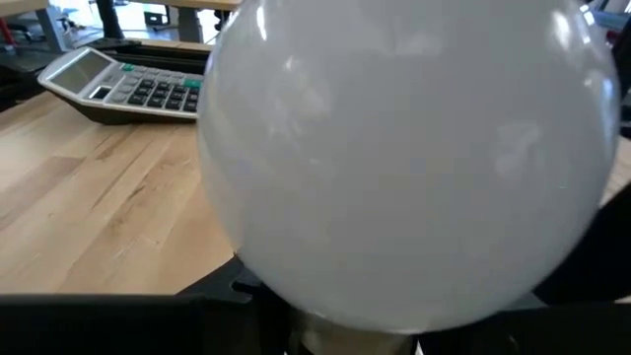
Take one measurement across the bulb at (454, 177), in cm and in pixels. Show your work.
Actual size ~ 6.8 cm
Opposite edges: (202, 177), (607, 177)
Size in pixels = 607 - 202 = 405 px
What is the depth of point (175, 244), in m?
0.164
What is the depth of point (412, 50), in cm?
4.4
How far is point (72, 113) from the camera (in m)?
0.227
